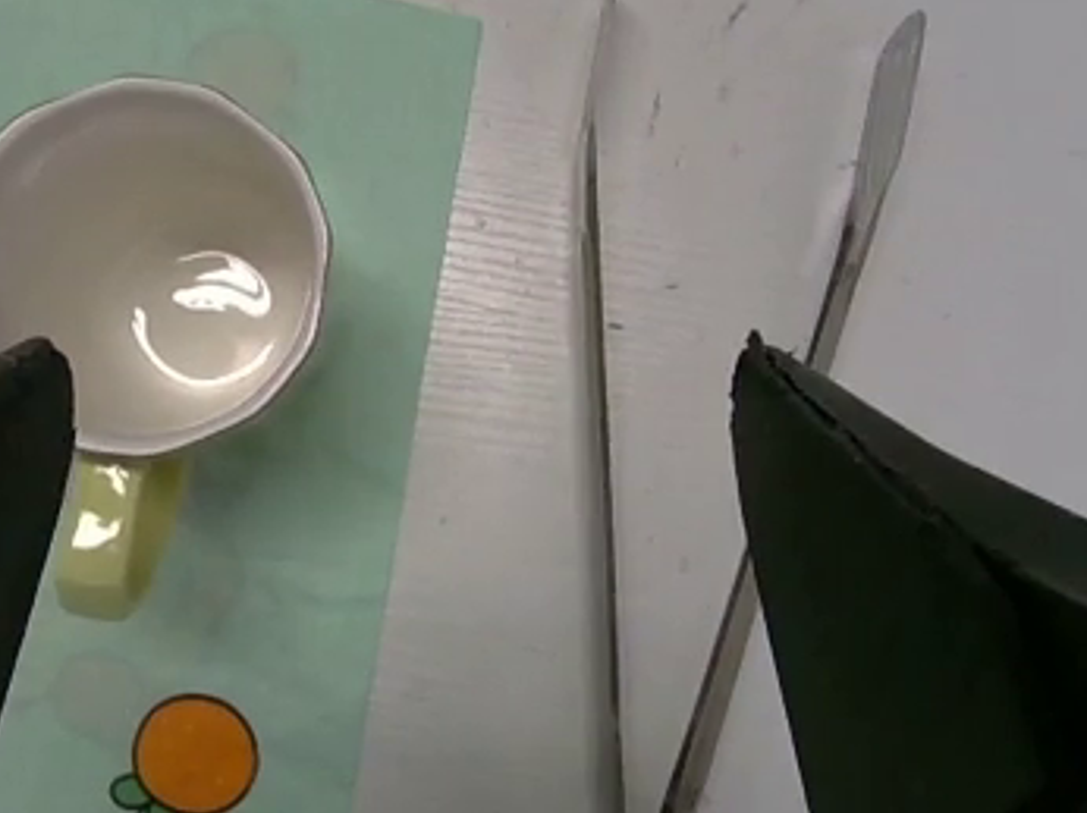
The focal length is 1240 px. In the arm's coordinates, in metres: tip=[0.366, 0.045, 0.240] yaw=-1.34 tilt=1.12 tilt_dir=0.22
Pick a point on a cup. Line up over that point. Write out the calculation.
Cup: at (139, 249)
Where the gripper would land: (405, 460)
Error right in the image ≈ -0.060 m
Error up in the image ≈ 0.040 m
Image right, in the arm's axes = (cos(yaw), sin(yaw)) = (cos(-1.34), sin(-1.34)) = (0.229, -0.973)
Image up, in the arm's axes = (-sin(yaw), cos(yaw)) = (0.973, 0.229)
Move = error right × image right + error up × image up = -0.060 × (0.229, -0.973) + 0.040 × (0.973, 0.229) = (0.025, 0.068) m
Goal = tip + move = (0.366, 0.045) + (0.025, 0.068) = (0.391, 0.113) m
Length of the move = √(0.025² + 0.068²) = 0.072 m
Lined up already (within 0.02 m)? 0.072 ≥ 0.02, so no
